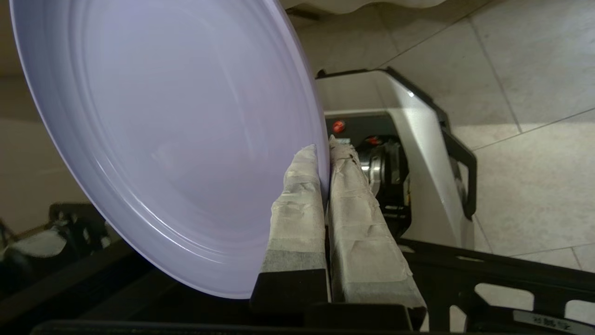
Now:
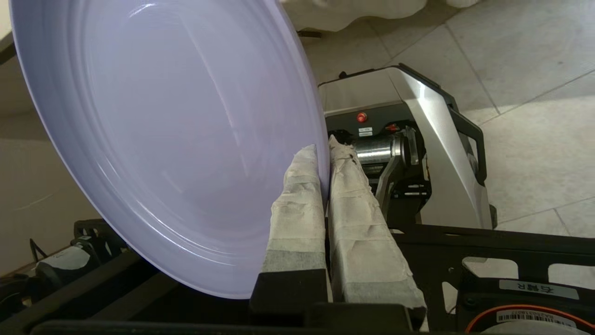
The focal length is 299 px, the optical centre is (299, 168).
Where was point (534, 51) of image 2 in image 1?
[575, 60]
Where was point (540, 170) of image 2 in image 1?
[560, 202]
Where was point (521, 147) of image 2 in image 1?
[542, 173]
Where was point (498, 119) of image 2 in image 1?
[518, 138]
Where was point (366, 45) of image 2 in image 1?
[371, 36]
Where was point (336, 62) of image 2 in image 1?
[331, 53]
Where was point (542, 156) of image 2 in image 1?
[565, 186]
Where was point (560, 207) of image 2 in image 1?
[578, 246]
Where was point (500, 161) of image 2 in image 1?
[514, 187]
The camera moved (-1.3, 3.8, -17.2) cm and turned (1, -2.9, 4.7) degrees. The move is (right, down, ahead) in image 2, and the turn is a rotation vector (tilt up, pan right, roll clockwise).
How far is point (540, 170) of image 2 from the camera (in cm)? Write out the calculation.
Match in image 1: (560, 202)
Lens distortion: small
Corrected for the turn = (560, 202) rotated by (-1, 2.9, -4.7) degrees = (591, 186)
Parallax in x = 591 - 540 = 51 px
Pixels from centre = 591 - 299 = 292 px
Depth = (focal length * move right - pixels from centre * move ahead) / parallax = (299 * (-1.3) - 292 * (-17.2)) / 51 = (-388.7 - (-5022.4)) / 51 = 4633.7 / 51 = 90.9 cm
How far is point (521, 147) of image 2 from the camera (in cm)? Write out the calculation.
Match in image 1: (542, 173)
Lens distortion: small
Corrected for the turn = (542, 173) rotated by (-1, 2.9, -4.7) degrees = (568, 157)
Parallax in x = 568 - 521 = 47 px
Pixels from centre = 568 - 299 = 269 px
Depth = (focal length * move right - pixels from centre * move ahead) / parallax = (299 * (-1.3) - 269 * (-17.2)) / 47 = (-388.7 - (-4626.8)) / 47 = 4238.1 / 47 = 90.2 cm
